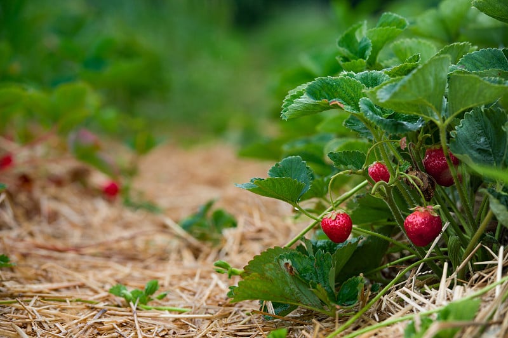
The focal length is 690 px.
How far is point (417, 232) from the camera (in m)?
0.553
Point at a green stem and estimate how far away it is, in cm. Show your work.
Position in the image: (456, 176)
Opposite edges: (439, 126), (472, 226)
Size in the image = sqrt((472 - 439)**2 + (226 - 126)**2) = 105 px
True size ~ 8.7 cm
Depth = focal length * true size / size in the image = 690 * 8.7 / 105 = 57.2 cm
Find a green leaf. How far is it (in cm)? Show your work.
Position in the image: (274, 281)
Opposite edges: (242, 274), (320, 300)
Size in the image = sqrt((320 - 242)**2 + (300 - 274)**2) = 82 px
True size ~ 7.1 cm
Depth = focal length * true size / size in the image = 690 * 7.1 / 82 = 59.7 cm
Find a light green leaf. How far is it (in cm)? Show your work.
Position in the image: (415, 89)
Opposite edges: (378, 105), (446, 77)
Size in the image = sqrt((446 - 378)**2 + (105 - 77)**2) = 74 px
True size ~ 5.5 cm
Depth = focal length * true size / size in the image = 690 * 5.5 / 74 = 51.3 cm
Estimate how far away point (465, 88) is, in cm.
51.1
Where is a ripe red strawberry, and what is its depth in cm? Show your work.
Position in the image: (423, 225)
Opposite edges: (414, 244), (431, 206)
Size in the image = sqrt((431 - 414)**2 + (244 - 206)**2) = 42 px
True size ~ 3.4 cm
Depth = focal length * true size / size in the image = 690 * 3.4 / 42 = 55.9 cm
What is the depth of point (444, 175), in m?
0.581
